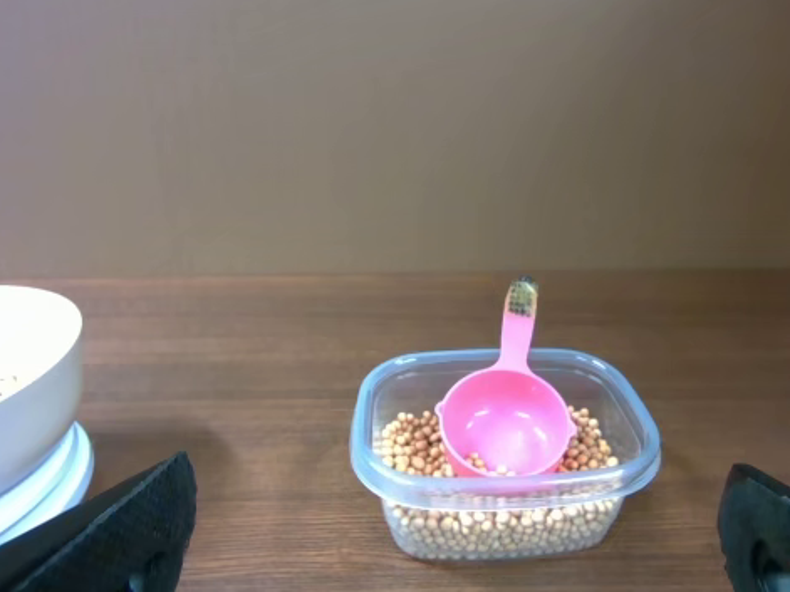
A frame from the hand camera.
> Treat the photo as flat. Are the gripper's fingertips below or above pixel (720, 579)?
above
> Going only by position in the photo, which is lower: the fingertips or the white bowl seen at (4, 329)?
the fingertips
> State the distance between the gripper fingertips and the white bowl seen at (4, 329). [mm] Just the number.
383
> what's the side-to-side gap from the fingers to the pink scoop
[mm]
right: 26
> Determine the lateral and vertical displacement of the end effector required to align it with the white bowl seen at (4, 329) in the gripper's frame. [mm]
left: 292 / down: 95
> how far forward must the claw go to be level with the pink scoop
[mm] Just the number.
200
